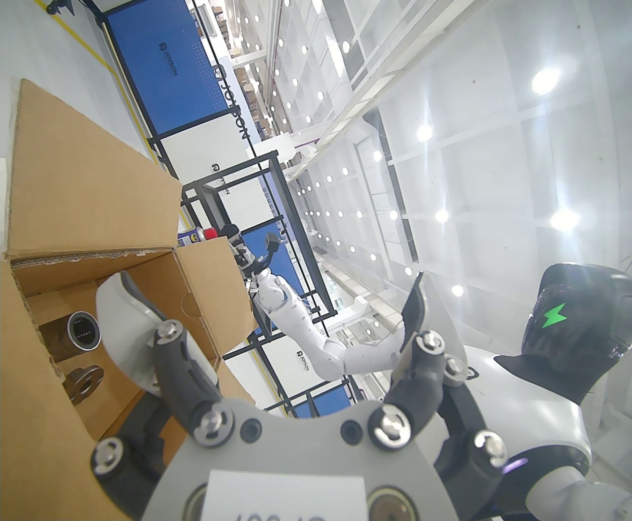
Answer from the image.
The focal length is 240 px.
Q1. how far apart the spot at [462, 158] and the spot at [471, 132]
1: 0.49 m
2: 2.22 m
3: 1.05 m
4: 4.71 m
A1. 1

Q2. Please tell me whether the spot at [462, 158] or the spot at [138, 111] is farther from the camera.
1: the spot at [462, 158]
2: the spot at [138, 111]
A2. 1

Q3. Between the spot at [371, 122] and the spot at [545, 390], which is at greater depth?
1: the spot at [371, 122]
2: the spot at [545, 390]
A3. 1

